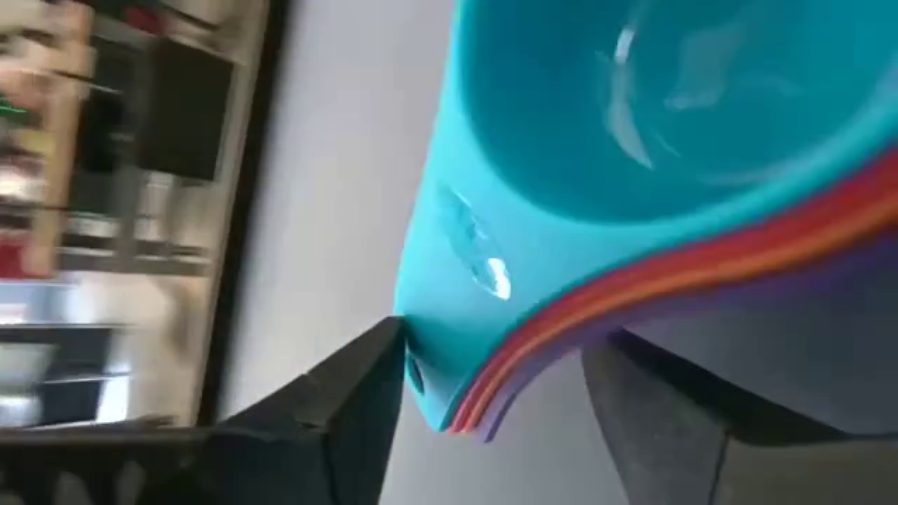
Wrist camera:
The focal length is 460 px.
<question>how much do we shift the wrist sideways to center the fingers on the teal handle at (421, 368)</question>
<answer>left: 1.7cm</answer>
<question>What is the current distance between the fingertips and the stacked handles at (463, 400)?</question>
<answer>2.0cm</answer>
